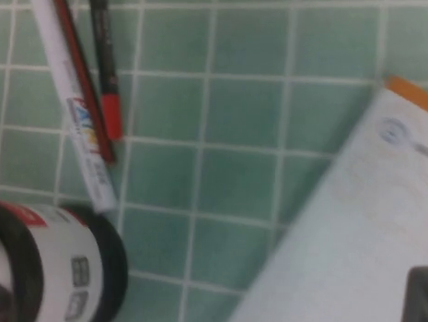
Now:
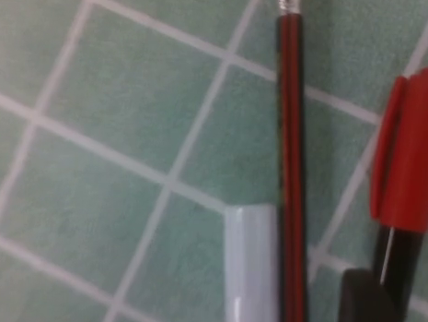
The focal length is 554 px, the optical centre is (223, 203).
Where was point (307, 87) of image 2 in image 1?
out of view
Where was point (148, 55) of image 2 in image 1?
out of view
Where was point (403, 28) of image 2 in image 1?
out of view
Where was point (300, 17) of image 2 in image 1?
out of view
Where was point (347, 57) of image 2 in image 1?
out of view
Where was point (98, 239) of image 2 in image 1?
out of view
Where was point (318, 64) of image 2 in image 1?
out of view
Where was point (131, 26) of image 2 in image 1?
out of view
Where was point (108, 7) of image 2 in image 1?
out of view
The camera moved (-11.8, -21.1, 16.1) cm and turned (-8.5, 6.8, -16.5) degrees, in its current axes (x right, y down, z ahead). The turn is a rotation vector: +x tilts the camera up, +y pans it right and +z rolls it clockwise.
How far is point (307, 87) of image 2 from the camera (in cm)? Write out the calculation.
Same point in image 1: out of view, so can't triangulate
Depth by eye ≈ 16.9 cm
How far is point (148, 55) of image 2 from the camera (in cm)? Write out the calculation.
Same point in image 1: out of view, so can't triangulate
Depth by eye ≈ 18.1 cm
